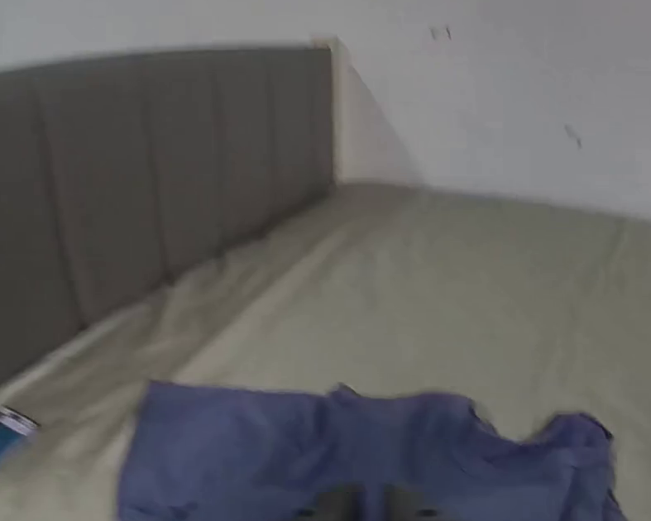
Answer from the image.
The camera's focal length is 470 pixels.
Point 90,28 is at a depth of 57.7 inches.
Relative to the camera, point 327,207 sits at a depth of 40.3 inches.
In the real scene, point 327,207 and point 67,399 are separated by 27.4 inches, point to point.
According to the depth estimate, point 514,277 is 26.3 inches from the camera.
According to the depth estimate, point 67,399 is 17.5 inches from the camera.
